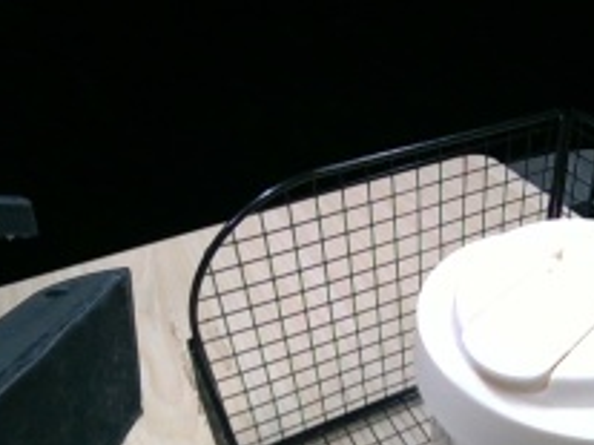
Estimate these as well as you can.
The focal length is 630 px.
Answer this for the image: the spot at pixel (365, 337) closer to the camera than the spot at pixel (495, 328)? No.
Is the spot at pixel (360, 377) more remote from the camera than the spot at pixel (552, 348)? Yes.
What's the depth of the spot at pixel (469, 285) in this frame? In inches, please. 6.4 inches.
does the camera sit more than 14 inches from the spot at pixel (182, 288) Yes.
